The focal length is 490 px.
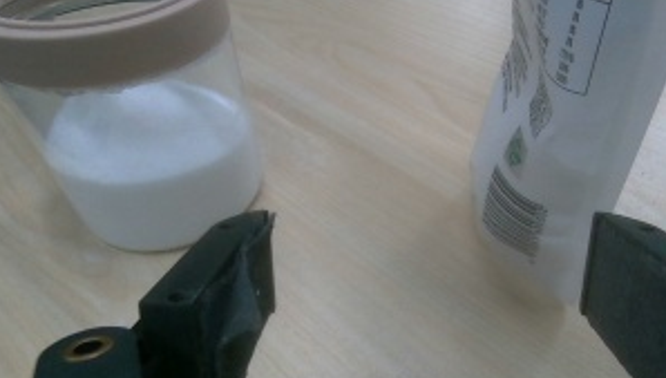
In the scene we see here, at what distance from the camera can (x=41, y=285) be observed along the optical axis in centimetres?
19.9

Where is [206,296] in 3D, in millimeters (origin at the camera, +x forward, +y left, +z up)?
(68, 17, -15)

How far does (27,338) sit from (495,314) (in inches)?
6.55

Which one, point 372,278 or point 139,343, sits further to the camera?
point 372,278

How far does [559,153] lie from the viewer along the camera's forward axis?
5.01 inches

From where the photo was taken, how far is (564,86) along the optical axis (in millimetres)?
116

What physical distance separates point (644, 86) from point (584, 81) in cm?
1.3

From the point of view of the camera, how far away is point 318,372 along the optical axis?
0.523 ft

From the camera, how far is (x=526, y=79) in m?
0.15

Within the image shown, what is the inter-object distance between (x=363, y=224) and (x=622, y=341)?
13.3 cm

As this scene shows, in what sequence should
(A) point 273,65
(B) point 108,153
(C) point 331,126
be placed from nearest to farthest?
(B) point 108,153 → (C) point 331,126 → (A) point 273,65

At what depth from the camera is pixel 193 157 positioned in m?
0.18

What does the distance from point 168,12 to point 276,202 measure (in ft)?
0.31

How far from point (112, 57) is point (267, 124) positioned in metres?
0.13

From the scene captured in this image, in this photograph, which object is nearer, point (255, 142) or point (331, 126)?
point (255, 142)

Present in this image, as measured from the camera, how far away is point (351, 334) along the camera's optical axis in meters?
0.17

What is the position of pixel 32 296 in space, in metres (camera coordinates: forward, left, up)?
(0.195, 0.114, -0.041)

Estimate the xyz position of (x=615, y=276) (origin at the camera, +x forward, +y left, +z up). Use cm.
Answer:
(8.4, -5.2, -1.6)

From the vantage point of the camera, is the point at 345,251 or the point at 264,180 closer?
the point at 345,251

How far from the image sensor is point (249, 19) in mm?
376

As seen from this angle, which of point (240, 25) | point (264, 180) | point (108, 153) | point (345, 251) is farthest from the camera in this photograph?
point (240, 25)

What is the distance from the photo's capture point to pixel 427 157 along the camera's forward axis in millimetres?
239

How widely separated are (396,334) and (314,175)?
0.307 ft
